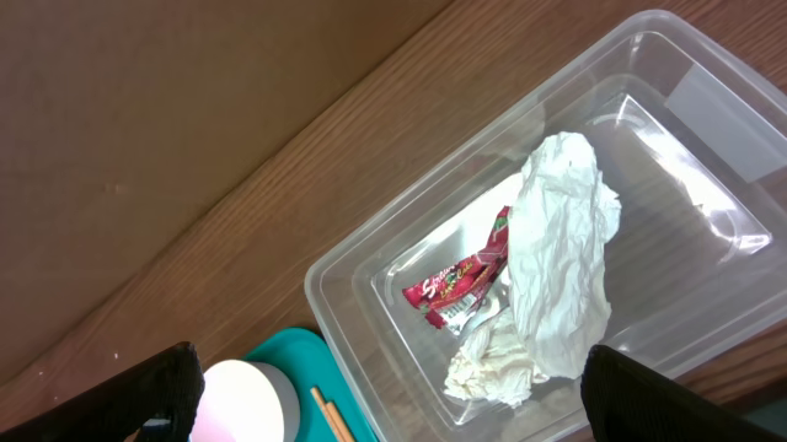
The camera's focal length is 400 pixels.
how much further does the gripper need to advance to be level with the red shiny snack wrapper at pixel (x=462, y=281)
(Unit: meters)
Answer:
0.207 meters
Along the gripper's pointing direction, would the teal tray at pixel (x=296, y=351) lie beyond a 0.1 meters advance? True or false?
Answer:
true
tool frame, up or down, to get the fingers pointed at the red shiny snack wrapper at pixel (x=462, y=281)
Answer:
down
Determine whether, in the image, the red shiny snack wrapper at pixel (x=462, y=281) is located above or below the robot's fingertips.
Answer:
above
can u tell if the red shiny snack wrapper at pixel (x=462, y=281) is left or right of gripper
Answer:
right
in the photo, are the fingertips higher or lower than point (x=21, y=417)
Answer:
higher
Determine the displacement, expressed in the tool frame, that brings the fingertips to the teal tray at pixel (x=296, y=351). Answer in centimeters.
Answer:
left: 10.2 centimeters, down: 23.6 centimeters and forward: 25.7 centimeters
